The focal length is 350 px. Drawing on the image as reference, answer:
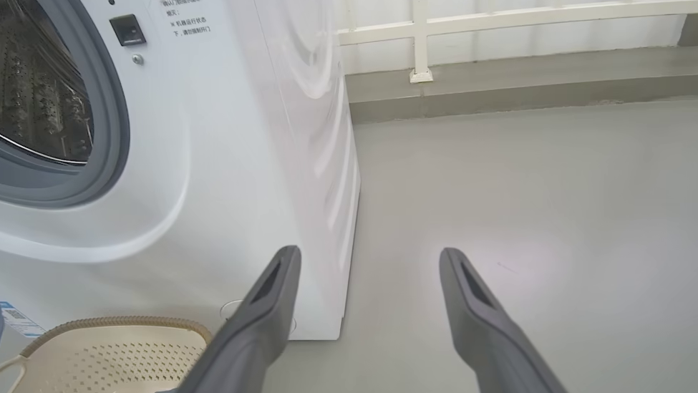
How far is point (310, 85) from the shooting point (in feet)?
1.410

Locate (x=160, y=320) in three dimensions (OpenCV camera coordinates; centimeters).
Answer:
(-23.7, 15.6, 44.8)

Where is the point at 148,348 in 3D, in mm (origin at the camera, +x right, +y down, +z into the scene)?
(-267, 203, 473)

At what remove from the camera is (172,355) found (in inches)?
18.54

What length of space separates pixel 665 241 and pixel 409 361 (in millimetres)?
480

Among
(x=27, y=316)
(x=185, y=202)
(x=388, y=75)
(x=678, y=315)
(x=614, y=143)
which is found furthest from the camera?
(x=388, y=75)

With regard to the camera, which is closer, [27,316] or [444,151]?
[27,316]

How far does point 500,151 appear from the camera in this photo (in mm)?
862

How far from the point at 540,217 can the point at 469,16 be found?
0.657 meters

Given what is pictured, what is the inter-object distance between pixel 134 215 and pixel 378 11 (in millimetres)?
948

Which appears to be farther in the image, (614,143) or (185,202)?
(614,143)

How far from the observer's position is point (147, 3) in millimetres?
249

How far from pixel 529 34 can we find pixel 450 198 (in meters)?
0.761

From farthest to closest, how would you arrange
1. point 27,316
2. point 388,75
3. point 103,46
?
1. point 388,75
2. point 27,316
3. point 103,46

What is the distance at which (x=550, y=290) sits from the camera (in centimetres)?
53.2

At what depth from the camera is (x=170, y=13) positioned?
0.251 m

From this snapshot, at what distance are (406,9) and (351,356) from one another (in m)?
0.974

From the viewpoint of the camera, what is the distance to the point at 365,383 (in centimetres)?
46.9

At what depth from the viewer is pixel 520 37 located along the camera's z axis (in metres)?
1.146

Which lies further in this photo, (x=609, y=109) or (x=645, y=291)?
(x=609, y=109)

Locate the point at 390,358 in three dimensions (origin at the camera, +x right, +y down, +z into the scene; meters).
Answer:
(0.059, 0.226, 0.491)

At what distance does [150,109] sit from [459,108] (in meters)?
0.893

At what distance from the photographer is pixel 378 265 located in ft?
2.071
